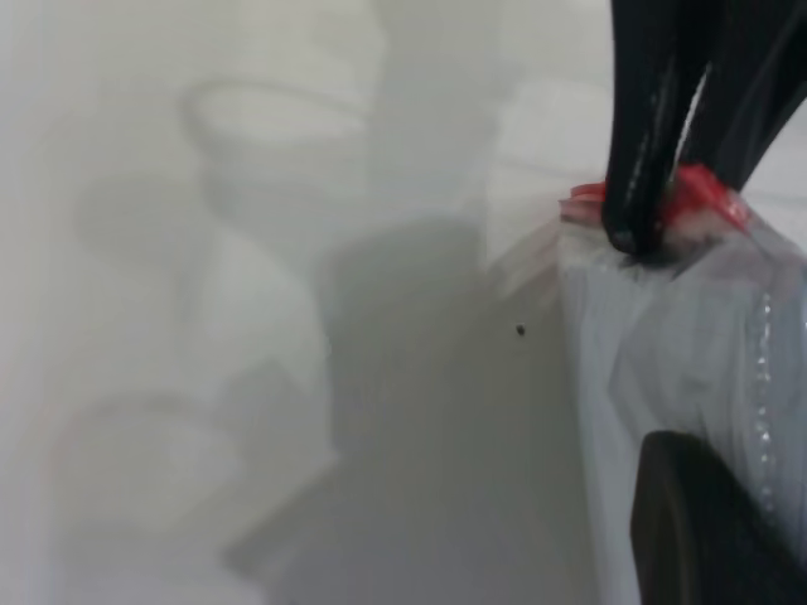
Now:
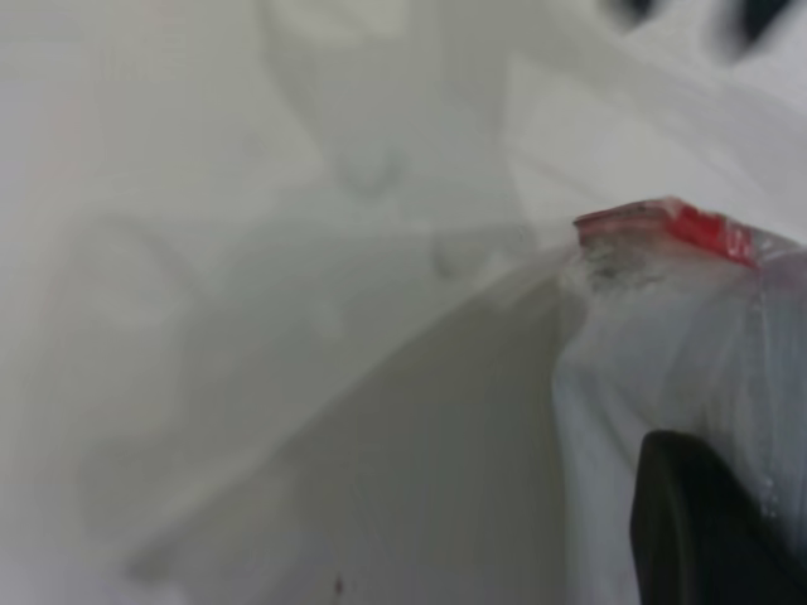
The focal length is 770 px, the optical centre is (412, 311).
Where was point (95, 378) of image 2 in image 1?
[3, 451]
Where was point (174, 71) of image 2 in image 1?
[26, 92]
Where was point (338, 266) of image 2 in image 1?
[247, 263]
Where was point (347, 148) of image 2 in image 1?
[235, 129]
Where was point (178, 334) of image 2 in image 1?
[84, 381]
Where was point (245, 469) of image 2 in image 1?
[181, 508]
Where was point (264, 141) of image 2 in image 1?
[141, 145]
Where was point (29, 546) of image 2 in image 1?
out of view
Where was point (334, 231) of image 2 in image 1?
[237, 225]
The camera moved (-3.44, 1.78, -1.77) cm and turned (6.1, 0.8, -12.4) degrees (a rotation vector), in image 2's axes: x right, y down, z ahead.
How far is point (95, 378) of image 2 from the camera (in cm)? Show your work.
Same point in image 1: (3, 451)
Lens distortion: small
With the camera's turn undone = (3, 451) rotated by (-6.1, -0.8, 12.4) degrees = (-49, 442)
Shift in x = -49 - 95 = -144 px
Pixels from centre = -49 - 412 = -461 px
Depth = (focal length · move right - pixels from centre · move ahead) / shift = (770 · (-3.44) - (-461) · (-1.77)) / (-144) = (-2648.8 - 815.97) / (-144) = -3464.77 / (-144) = 24.1 cm
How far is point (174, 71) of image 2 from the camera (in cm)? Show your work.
Same point in image 1: (26, 92)
Lens distortion: small
With the camera's turn undone = (26, 92) rotated by (-6.1, -0.8, 12.4) degrees = (70, 100)
Shift in x = 70 - 174 = -104 px
Pixels from centre = 70 - 412 = -342 px
Depth = (focal length · move right - pixels from centre · move ahead) / shift = (770 · (-3.44) - (-342) · (-1.77)) / (-104) = (-2648.8 - 605.34) / (-104) = -3254.14 / (-104) = 31.3 cm
